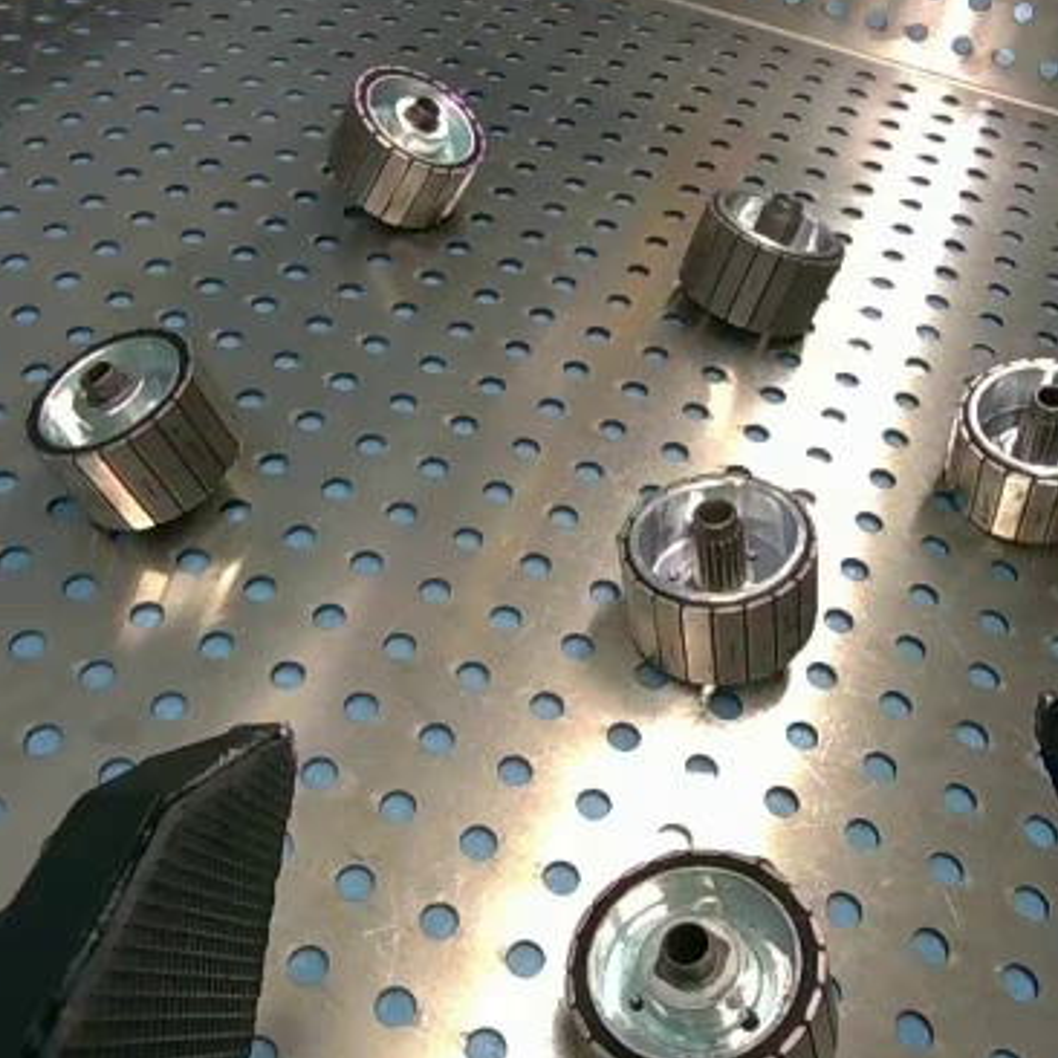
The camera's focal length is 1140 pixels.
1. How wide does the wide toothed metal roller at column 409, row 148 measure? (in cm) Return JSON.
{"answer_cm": 3.8}
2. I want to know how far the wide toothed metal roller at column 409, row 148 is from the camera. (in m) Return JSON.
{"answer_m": 0.310}
